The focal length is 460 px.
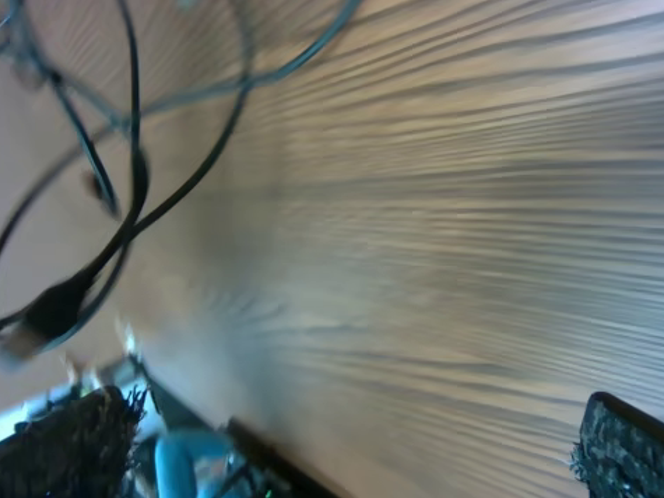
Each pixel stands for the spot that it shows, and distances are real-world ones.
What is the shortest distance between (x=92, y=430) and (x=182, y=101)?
0.290m

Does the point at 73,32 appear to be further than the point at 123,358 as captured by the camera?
No

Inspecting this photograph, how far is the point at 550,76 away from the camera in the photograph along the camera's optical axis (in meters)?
0.136

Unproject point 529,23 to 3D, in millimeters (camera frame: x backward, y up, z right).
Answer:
(-134, 70, 61)

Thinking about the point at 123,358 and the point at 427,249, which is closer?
the point at 427,249

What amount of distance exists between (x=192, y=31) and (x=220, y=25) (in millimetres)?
35

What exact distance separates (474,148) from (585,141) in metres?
0.040

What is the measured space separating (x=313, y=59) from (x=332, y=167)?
0.170 feet

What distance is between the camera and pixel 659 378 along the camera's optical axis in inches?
5.75

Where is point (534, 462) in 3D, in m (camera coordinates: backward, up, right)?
(-0.206, -0.100, 0.095)

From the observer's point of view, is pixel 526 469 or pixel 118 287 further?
pixel 118 287

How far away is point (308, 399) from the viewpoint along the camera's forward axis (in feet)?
1.228

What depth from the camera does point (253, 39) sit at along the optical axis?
23.9 cm

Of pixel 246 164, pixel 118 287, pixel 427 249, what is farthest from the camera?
pixel 118 287

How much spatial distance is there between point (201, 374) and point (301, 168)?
42.0 centimetres

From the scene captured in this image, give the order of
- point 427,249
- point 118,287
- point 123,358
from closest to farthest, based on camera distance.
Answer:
point 427,249 < point 118,287 < point 123,358

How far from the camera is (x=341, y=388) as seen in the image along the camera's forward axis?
32.2 cm

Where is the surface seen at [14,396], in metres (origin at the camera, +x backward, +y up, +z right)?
(-0.807, -0.251, -0.539)

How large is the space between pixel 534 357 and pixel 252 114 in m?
0.199

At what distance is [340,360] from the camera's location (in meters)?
0.307

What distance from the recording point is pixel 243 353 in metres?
0.442

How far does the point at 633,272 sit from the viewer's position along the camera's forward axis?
0.139 m

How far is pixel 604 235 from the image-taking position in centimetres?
14.2
